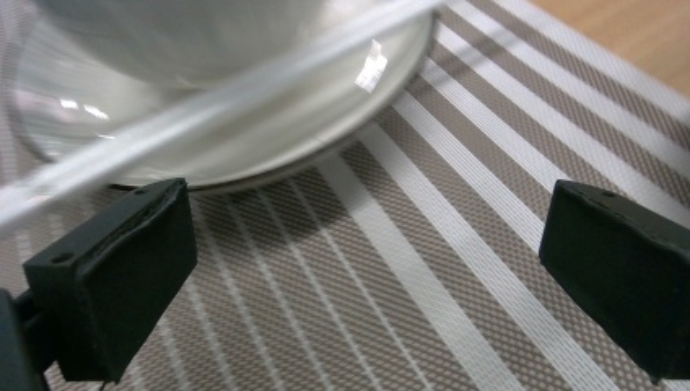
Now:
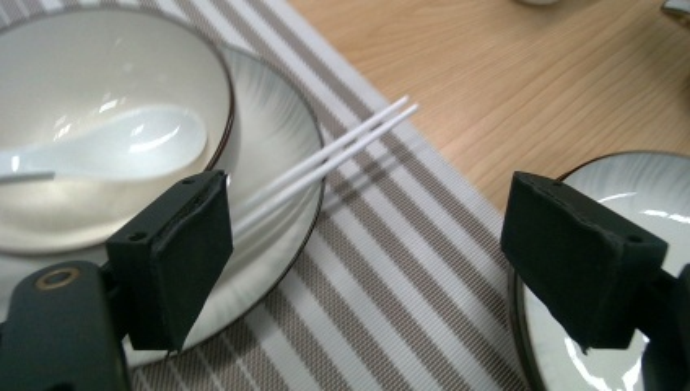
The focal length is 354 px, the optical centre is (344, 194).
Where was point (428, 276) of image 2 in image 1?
[572, 152]
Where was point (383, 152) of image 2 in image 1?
[494, 25]
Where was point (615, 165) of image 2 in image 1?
out of view
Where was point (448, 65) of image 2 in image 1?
out of view
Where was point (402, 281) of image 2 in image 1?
[536, 156]
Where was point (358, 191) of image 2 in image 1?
[472, 65]
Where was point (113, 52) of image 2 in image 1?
out of view
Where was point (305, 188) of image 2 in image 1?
[409, 33]
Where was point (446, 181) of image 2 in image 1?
[585, 54]
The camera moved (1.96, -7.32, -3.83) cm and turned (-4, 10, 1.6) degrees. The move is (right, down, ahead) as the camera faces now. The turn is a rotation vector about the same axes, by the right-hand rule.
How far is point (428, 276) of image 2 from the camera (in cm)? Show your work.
In image 1: (572, 152)
Lens distortion: small
With the camera's turn undone = (572, 152) rotated by (4, -10, -1.6) degrees = (493, 126)
Shift in y = 126 − 276 = -150 px
Pixels from centre = 126 − 194 = -68 px
Depth = (focal length × move down − pixels from centre × move ahead) ÷ shift = (354 × (-7.32) − (-68) × (-3.83)) ÷ (-150) = (-2591.28 − 260.44) ÷ (-150) = -2851.72 ÷ (-150) = 19.0 cm
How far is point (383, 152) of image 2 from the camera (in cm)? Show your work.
In image 1: (494, 25)
Lens distortion: small
With the camera's turn undone = (494, 25) rotated by (4, -10, -1.6) degrees = (425, 1)
Shift in y = 1 − 152 = -151 px
Pixels from centre = 1 − 194 = -193 px
Depth = (focal length × move down − pixels from centre × move ahead) ÷ shift = (354 × (-7.32) − (-193) × (-3.83)) ÷ (-151) = (-2591.28 − 739.19) ÷ (-151) = -3330.47 ÷ (-151) = 22.1 cm
